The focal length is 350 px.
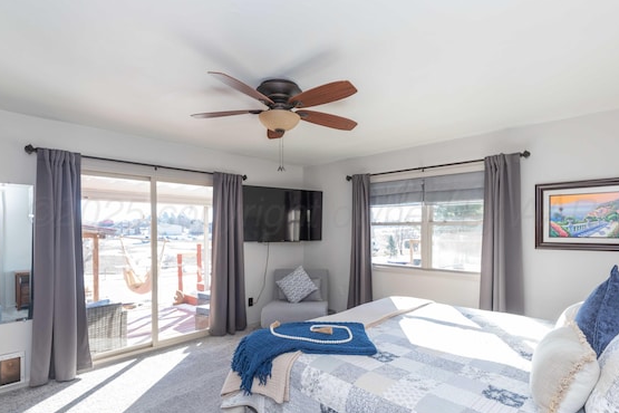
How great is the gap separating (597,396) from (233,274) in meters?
3.76

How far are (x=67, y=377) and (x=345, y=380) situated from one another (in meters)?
2.81

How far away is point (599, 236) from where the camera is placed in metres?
3.02

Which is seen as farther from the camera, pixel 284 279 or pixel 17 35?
pixel 284 279

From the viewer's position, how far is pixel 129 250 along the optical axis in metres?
3.88

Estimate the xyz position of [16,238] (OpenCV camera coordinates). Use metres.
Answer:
(-2.62, 0.29, 3.09)

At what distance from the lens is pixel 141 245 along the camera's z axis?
3.93m

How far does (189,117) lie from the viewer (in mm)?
3180

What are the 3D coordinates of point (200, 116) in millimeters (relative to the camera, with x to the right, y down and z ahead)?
(-754, -618, 2407)

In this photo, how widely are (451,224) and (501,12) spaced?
2.73 metres

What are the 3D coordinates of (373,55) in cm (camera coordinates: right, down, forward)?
(37, -88, 205)

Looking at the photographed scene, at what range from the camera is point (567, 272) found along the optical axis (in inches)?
125

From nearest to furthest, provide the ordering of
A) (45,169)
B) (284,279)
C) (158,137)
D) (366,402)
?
(366,402)
(45,169)
(158,137)
(284,279)

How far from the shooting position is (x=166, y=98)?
2.71m

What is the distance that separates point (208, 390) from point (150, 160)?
250 cm

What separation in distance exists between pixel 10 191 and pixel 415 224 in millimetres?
4193

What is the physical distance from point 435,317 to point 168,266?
3.07 m

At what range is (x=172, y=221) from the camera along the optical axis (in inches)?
165

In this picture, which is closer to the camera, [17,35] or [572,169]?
[17,35]

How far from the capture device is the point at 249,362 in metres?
2.11

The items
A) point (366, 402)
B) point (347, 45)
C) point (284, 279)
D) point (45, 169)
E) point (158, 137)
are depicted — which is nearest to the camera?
point (366, 402)

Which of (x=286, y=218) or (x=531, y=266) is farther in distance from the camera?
(x=286, y=218)

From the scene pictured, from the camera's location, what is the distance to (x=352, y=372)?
5.90 ft
